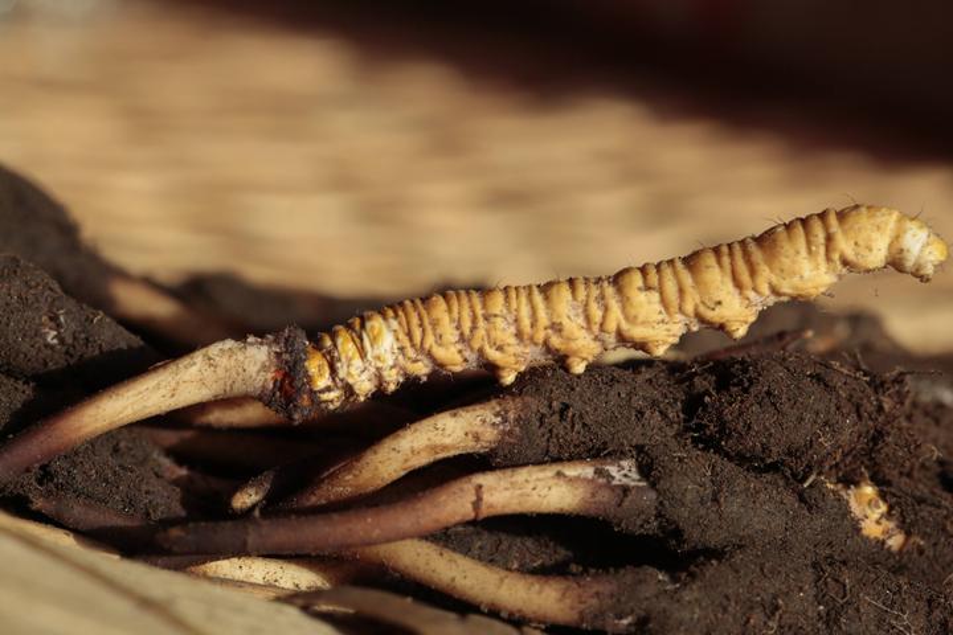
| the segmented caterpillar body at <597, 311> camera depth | 4 inches |
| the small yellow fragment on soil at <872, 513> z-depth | 4 inches |
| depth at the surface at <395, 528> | 4 inches |
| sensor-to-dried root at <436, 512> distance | 4 inches |
